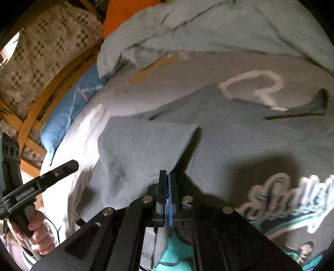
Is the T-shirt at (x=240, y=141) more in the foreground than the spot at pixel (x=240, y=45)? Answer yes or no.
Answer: yes
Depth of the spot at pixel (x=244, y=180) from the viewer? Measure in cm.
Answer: The spot at pixel (x=244, y=180) sits about 9.5 centimetres away.
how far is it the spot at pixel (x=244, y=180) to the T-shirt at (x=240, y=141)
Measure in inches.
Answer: 1.6 inches or so.
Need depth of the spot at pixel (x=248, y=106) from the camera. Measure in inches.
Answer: Its depth is about 5.1 inches.
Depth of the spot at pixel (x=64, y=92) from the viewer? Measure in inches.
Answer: 23.2 inches.
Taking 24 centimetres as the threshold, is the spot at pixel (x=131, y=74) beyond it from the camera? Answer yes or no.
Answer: yes
